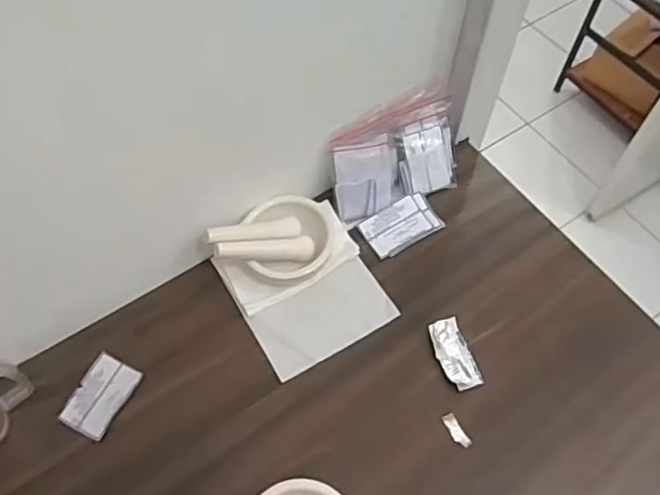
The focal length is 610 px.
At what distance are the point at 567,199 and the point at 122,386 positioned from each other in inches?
57.70

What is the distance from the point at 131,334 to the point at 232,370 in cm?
11.5

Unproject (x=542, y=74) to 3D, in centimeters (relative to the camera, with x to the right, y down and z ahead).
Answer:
(64.0, -52.0, 183.0)

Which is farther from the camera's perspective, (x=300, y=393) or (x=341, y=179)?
(x=341, y=179)

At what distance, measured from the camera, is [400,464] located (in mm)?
557

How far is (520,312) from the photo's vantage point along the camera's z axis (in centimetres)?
63.6

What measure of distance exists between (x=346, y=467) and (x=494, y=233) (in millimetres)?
301

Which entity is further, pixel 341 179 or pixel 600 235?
pixel 600 235

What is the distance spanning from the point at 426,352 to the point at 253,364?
6.84 inches

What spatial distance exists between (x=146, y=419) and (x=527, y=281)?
0.417 metres

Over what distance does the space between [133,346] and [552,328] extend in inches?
17.03

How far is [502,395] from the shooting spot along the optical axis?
0.597 metres

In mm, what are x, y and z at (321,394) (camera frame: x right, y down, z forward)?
(-9, 144, 596)

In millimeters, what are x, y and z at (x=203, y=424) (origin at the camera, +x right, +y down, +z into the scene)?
(-122, 171, 586)

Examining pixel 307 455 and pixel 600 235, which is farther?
pixel 600 235

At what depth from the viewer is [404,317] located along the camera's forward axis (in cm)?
63.2

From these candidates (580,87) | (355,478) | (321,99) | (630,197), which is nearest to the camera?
(355,478)

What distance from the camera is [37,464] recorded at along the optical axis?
1.847 ft

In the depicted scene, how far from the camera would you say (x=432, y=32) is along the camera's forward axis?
2.016ft

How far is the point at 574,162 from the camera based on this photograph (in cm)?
176.7

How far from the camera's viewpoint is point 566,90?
1787mm

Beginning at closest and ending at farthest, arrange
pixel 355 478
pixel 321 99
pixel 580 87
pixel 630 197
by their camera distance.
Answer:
pixel 355 478, pixel 321 99, pixel 630 197, pixel 580 87

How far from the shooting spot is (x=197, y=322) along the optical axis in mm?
636
